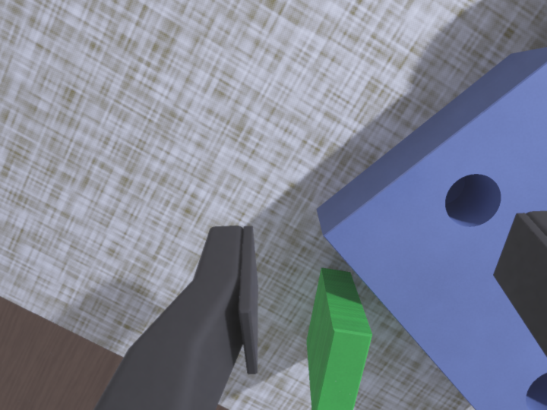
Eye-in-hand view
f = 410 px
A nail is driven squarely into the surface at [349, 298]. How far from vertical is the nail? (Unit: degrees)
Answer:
90
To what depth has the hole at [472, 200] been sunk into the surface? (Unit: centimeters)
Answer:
3.5
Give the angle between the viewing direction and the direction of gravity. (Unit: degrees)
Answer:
15
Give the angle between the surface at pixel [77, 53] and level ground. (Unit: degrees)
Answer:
0
